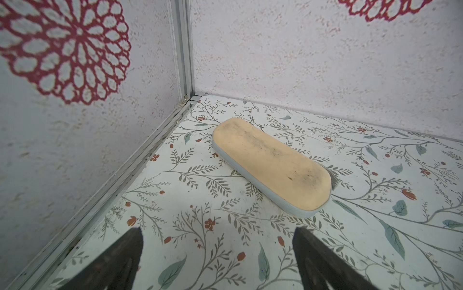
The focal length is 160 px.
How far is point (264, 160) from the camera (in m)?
0.218
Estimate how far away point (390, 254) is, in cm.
18.1
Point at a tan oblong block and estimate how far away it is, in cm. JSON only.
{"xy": [290, 178], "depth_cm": 20.0}
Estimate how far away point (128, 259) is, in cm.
7.9
